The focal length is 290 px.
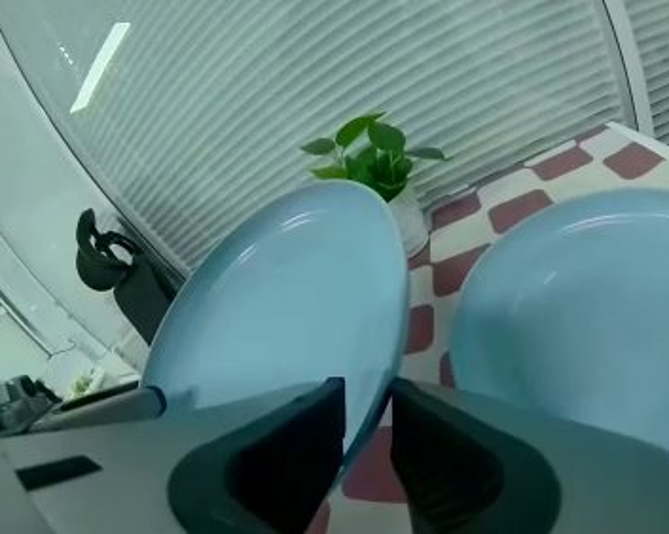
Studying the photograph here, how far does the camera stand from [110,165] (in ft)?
2.026

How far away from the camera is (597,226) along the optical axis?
0.641 ft

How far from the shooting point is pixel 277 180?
1.800ft

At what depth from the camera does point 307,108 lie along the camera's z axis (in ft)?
1.462

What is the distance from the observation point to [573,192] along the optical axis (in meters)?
0.276

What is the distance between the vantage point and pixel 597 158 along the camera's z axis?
276 millimetres

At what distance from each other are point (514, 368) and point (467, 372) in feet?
0.139

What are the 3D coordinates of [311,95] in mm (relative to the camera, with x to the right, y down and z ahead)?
(-43, -285, 430)

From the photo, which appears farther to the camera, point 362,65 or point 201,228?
point 201,228

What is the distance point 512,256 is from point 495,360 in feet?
0.327

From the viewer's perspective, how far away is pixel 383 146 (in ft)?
1.179

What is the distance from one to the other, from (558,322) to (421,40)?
0.417 meters

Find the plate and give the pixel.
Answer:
(279, 313)

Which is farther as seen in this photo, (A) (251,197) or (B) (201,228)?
(B) (201,228)

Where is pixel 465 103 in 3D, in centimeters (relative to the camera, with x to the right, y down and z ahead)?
(20.5, -25.9, 38.0)

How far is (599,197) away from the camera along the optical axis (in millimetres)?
190
